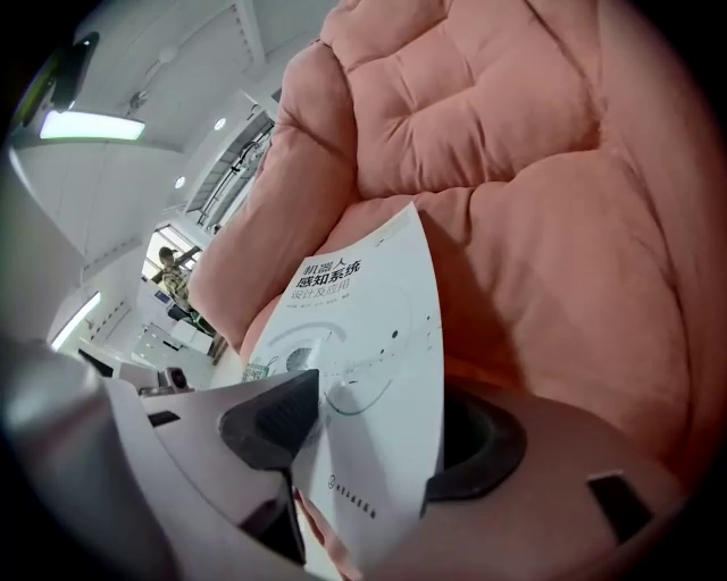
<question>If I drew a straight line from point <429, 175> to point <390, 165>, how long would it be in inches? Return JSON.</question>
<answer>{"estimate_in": 2.7}</answer>
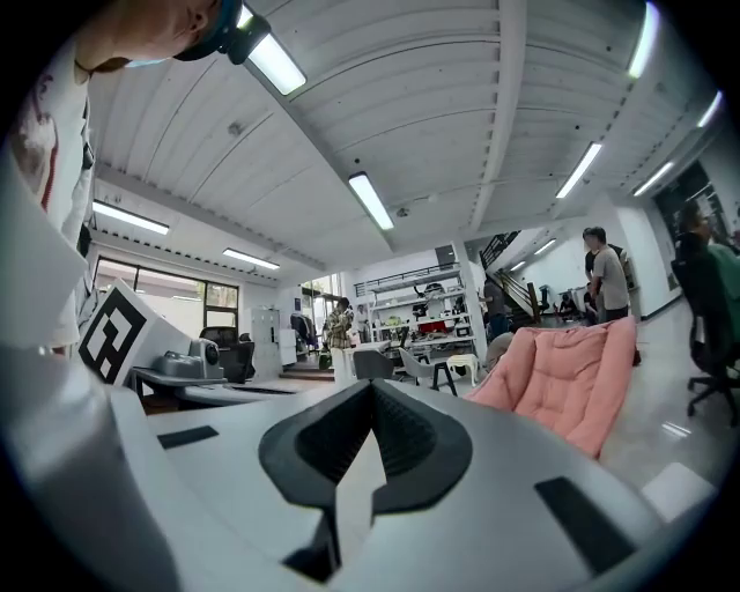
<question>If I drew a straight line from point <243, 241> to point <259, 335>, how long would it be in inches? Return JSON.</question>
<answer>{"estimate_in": 96.2}</answer>
